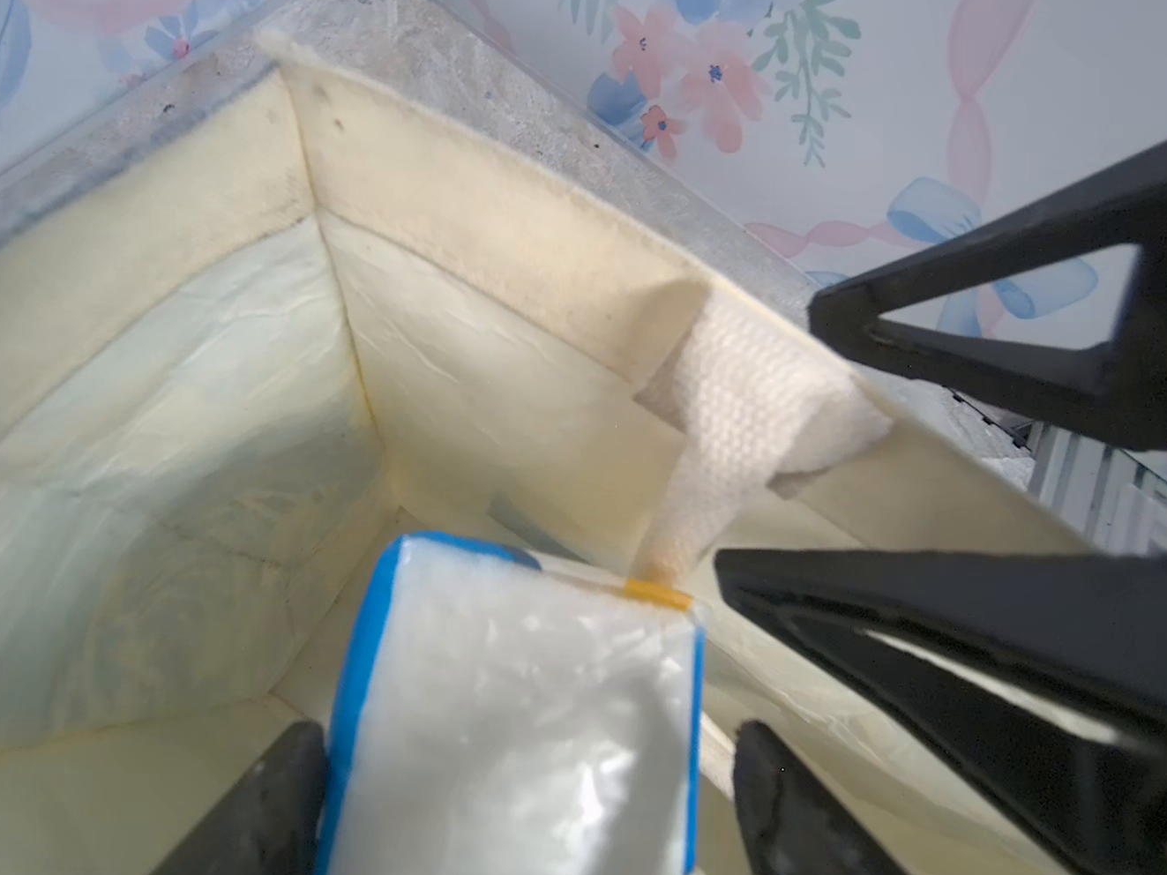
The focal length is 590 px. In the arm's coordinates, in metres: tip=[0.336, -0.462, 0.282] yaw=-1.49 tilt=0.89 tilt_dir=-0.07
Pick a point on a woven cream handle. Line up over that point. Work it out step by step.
Woven cream handle: at (732, 402)
Where the gripper would land: (532, 744)
Error right in the image ~ 0.033 m
Error up in the image ~ 0.051 m
Image right, in the arm's axes = (cos(yaw), sin(yaw)) = (cos(-1.49), sin(-1.49)) = (0.081, -0.997)
Image up, in the arm's axes = (-sin(yaw), cos(yaw)) = (0.997, 0.081)
Move = error right * image right + error up * image up = 0.033 * (0.081, -0.997) + 0.051 * (0.997, 0.081) = (0.054, -0.029) m
Goal = tip + move = (0.336, -0.462) + (0.054, -0.029) = (0.390, -0.491) m
Distance to move = sqrt(0.054**2 + (-0.029)**2) = 0.061 m
Lined up before moving (within 0.02 m)? 0.061 >= 0.02, so no
